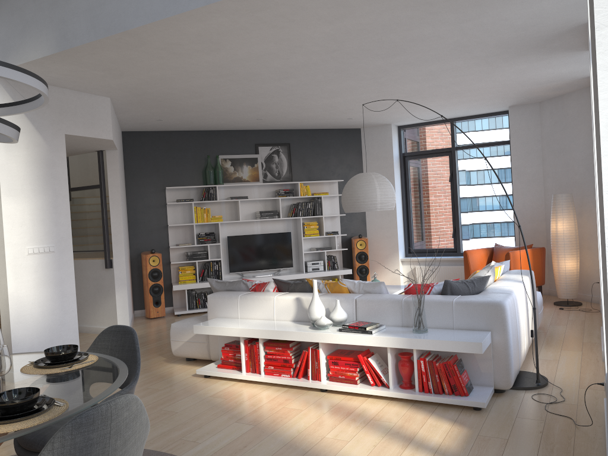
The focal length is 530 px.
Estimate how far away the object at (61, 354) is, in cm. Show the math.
Edges: (33, 363), (88, 353)
Actual size ~ 28.2 cm
Apparent size = sqrt((88 - 33)**2 + (363 - 353)**2) = 56 px
Depth = focal length * actual size / apparent size = 530 * 28.2 / 56 = 266.9 cm
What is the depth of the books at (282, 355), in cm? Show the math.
Edges: (264, 356), (300, 354)
Actual size ~ 31.9 cm
Apparent size = sqrt((300 - 264)**2 + (356 - 354)**2) = 36 px
Depth = focal length * actual size / apparent size = 530 * 31.9 / 36 = 469.6 cm
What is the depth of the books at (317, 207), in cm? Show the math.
Edges: (316, 197), (317, 215)
Actual size ~ 31.8 cm
Apparent size = sqrt((317 - 316)**2 + (215 - 197)**2) = 18 px
Depth = focal length * actual size / apparent size = 530 * 31.8 / 18 = 936.3 cm
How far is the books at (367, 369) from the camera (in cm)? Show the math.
Edges: (361, 352), (375, 384)
Actual size ~ 28.3 cm
Apparent size = sqrt((375 - 361)**2 + (384 - 352)**2) = 35 px
Depth = focal length * actual size / apparent size = 530 * 28.3 / 35 = 428.5 cm
